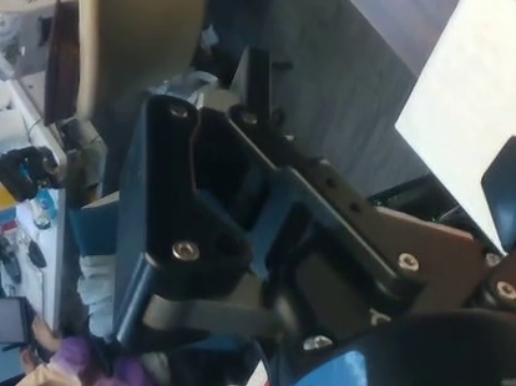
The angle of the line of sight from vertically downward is 62 degrees.
